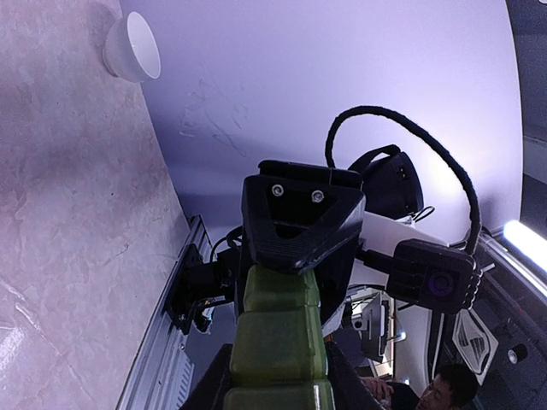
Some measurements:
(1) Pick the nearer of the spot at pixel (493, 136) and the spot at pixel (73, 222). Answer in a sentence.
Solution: I'd say the spot at pixel (73, 222).
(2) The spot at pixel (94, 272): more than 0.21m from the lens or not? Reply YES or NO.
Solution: YES
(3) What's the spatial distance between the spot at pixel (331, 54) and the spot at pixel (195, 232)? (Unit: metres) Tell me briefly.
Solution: Around 0.480m.
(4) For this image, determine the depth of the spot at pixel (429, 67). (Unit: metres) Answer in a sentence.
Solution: I'd say 0.585m.
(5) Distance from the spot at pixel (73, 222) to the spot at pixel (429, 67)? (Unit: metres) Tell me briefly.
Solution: About 0.730m apart.
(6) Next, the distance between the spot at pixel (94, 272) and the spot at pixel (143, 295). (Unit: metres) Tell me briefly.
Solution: Around 0.102m, point to point.
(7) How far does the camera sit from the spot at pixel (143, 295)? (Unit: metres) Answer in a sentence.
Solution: It's roughly 0.366m from the lens.
